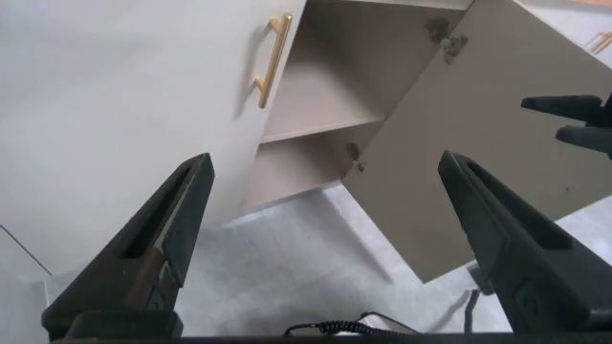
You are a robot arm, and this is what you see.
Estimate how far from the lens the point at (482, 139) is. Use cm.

63.0 centimeters

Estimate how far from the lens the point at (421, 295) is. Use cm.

106.2 centimeters

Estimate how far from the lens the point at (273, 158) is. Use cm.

93.7 centimeters

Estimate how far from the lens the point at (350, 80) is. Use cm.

82.7 centimeters

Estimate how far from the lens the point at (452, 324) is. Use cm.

106.0 centimeters

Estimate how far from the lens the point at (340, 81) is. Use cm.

81.1 centimeters

